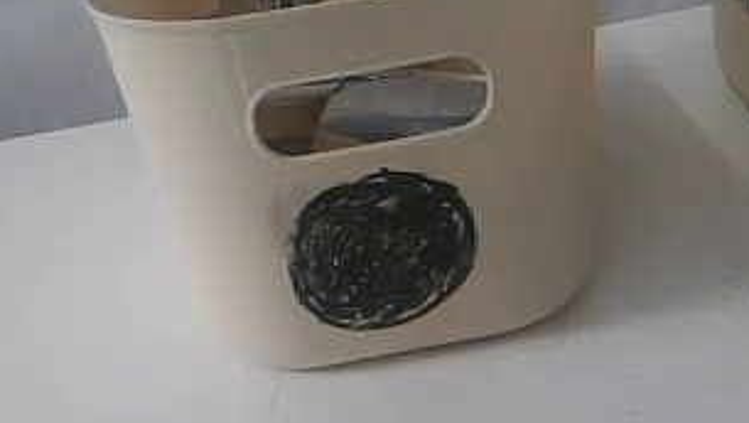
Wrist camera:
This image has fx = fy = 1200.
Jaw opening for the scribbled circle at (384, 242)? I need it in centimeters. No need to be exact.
7 cm
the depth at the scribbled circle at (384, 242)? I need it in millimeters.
433 mm
